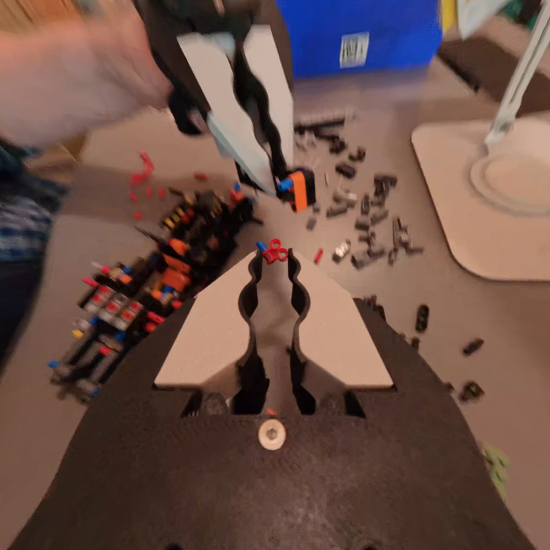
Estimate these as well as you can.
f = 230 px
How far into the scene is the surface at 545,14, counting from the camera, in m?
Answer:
About 0.180 m
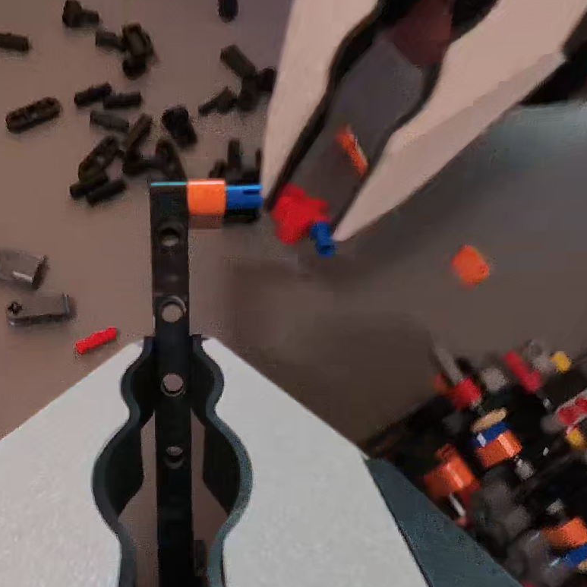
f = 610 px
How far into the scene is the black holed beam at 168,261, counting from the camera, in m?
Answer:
About 0.131 m
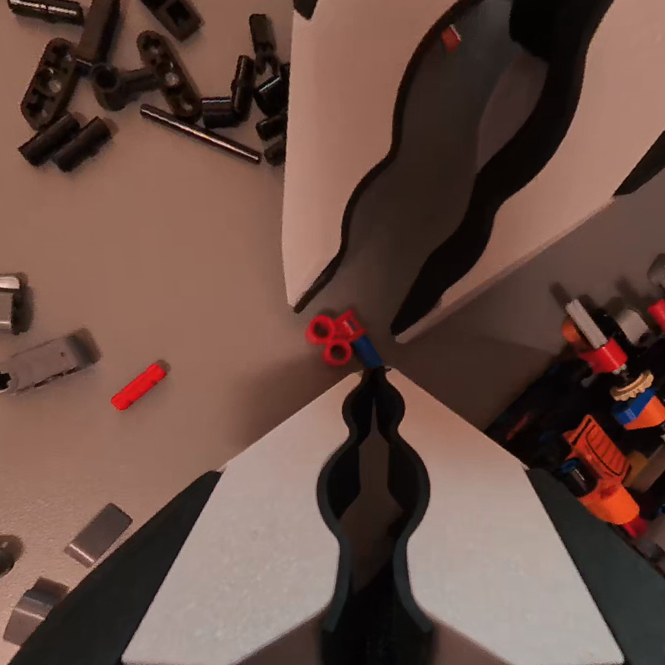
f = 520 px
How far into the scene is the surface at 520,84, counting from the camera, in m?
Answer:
About 0.184 m
